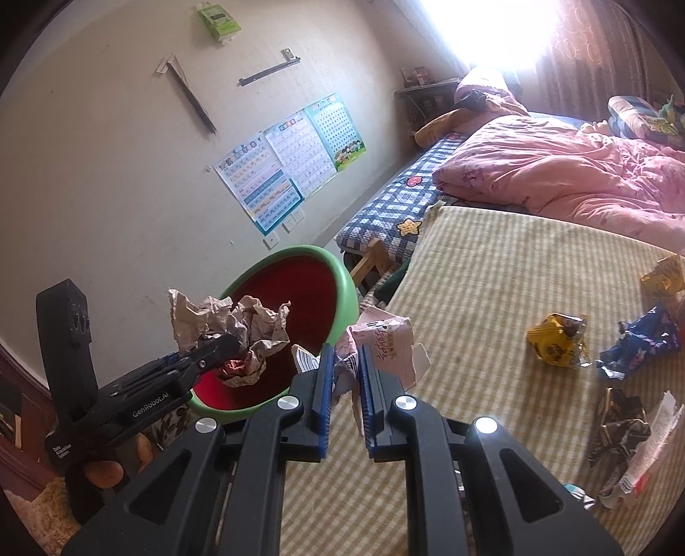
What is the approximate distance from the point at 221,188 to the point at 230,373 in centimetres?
145.3

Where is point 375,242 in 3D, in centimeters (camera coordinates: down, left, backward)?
(-15.0, -10.3, -83.8)

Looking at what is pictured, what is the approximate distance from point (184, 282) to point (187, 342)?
1.410 m

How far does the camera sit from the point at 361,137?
1947mm

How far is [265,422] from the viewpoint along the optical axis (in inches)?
2.64

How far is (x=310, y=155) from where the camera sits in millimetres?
1678

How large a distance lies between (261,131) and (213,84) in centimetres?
46.6

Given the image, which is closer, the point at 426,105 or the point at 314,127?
the point at 314,127

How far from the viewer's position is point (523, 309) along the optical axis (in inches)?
8.36

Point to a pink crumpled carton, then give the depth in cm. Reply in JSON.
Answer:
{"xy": [385, 342], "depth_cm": 12.8}

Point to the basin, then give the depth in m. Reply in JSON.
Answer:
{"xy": [347, 278], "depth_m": 0.271}

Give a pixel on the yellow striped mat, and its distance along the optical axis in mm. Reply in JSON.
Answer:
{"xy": [492, 265], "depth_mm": 260}

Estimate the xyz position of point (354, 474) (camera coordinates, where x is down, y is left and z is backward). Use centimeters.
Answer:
(15.6, -1.0, -18.0)

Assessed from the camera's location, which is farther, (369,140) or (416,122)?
(416,122)

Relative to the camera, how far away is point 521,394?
16.6 cm

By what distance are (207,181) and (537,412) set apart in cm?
160.2

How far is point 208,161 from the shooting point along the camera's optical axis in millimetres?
1221

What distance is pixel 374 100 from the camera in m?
1.920

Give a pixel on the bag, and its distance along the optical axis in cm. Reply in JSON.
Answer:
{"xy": [240, 329], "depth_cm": 19.9}

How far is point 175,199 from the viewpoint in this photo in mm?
1158

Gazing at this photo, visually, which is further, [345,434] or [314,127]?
[314,127]
